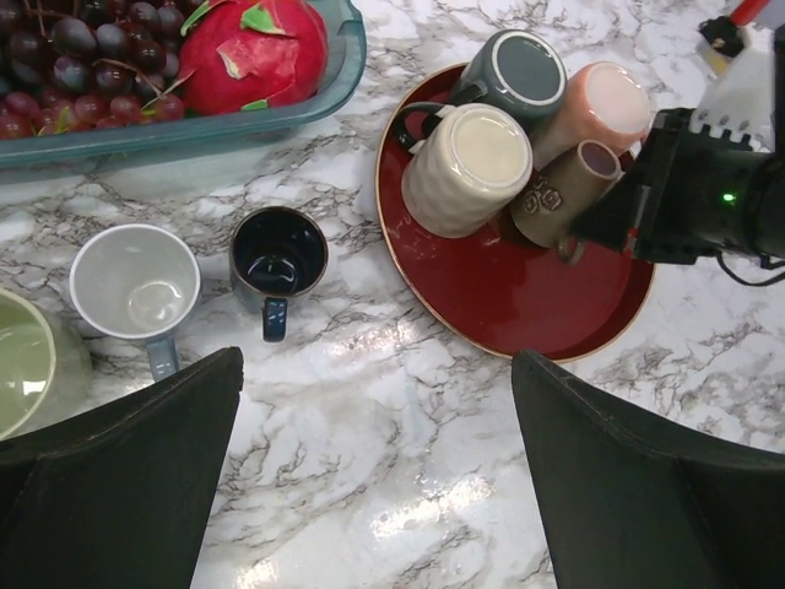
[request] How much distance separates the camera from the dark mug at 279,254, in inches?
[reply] Looks like 14.8 inches.
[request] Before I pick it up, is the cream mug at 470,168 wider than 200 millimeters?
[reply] nope
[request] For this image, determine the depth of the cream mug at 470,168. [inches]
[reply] Estimated at 14.3 inches.
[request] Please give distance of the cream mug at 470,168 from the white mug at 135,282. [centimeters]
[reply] Straight line: 25.9 centimeters.
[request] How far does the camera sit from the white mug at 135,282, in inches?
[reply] Depth: 13.5 inches.
